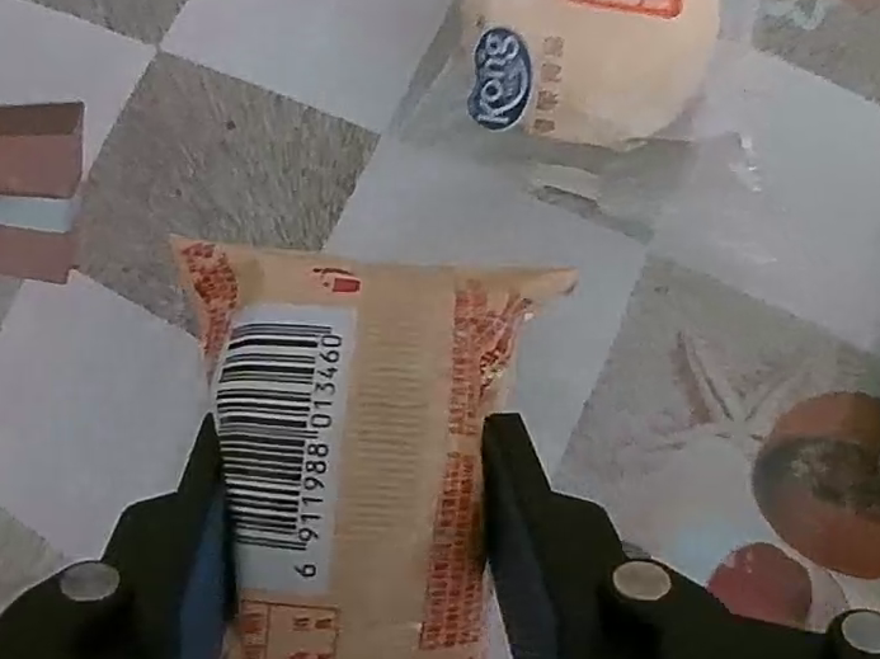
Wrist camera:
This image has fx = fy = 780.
Actual length of the barcode @ x=277, y=404, please.
3.2 centimetres
Estimate the true distance between the barcode @ x=277, y=404 and the long orange barcoded snack packet @ x=354, y=381.
1.1 centimetres
Need depth of the long orange barcoded snack packet @ x=354, y=381 from the camera.
10.4 centimetres
